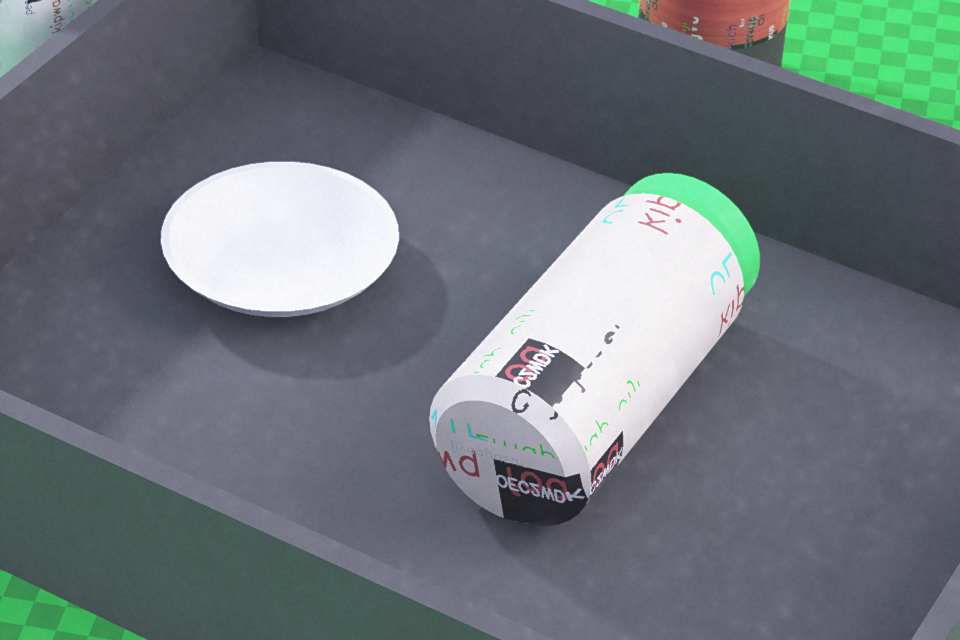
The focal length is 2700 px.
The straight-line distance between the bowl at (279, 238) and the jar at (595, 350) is 17.5 cm.
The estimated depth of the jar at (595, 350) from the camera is 89.1 cm.
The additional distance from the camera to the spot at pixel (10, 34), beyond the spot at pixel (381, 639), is 23.5 cm.
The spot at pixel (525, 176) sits 105.7 cm from the camera.
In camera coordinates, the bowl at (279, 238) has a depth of 101.7 cm.
